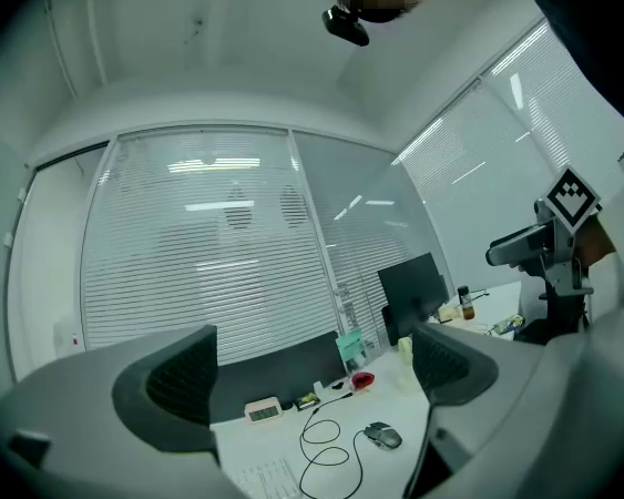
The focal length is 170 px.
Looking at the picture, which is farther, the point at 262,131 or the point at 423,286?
the point at 262,131

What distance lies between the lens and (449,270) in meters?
1.383

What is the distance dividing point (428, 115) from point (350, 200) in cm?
158.8

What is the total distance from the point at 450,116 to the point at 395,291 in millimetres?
1928

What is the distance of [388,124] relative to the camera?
1.903m

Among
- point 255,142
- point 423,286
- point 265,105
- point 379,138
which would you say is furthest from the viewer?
point 379,138

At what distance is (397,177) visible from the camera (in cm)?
159.0

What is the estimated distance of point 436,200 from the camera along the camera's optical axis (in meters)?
1.474

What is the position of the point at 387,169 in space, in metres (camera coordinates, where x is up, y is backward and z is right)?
(0.859, -1.574, 0.795)

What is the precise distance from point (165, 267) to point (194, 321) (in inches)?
11.50

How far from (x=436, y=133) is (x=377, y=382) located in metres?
2.289

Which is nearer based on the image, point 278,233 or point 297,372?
point 297,372

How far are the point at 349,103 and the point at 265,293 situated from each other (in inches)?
107.60

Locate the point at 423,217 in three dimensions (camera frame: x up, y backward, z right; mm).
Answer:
(329, -1518, 1163)

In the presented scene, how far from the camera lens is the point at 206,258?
0.757m

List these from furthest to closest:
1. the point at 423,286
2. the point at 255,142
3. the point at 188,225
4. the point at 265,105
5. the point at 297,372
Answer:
the point at 265,105, the point at 255,142, the point at 423,286, the point at 188,225, the point at 297,372

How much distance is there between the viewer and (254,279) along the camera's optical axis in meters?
0.805

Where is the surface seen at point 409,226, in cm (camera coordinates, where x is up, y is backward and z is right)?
(20.5, -136.7, 88.1)

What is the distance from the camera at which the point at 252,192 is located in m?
0.967

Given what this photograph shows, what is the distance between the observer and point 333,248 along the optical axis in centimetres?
100.4

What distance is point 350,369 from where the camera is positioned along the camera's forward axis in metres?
0.728

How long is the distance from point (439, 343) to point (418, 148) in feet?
7.456

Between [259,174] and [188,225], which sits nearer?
[188,225]
